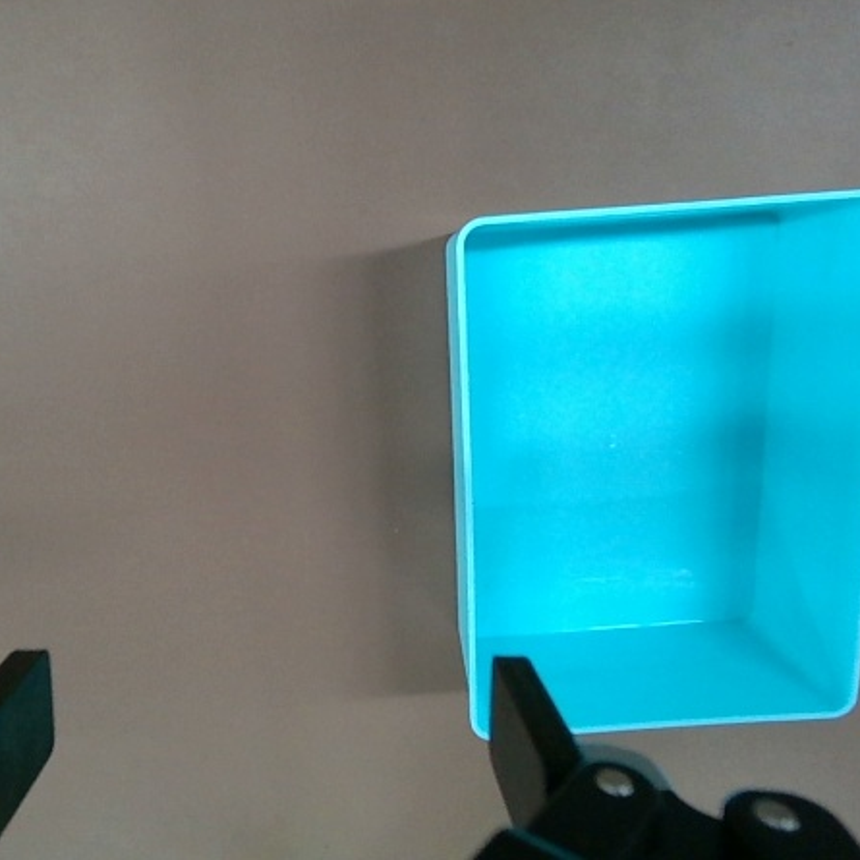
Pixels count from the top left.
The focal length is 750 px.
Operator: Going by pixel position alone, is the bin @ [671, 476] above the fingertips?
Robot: Yes.
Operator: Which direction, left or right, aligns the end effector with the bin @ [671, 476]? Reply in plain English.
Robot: I'm going with right.
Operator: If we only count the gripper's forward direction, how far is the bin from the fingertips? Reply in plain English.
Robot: Still 36.4 centimeters.
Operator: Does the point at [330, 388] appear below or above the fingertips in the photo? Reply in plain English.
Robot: The point at [330, 388] appears above the fingertips in the photo.
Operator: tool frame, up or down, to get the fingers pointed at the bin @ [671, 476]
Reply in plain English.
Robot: Move down.
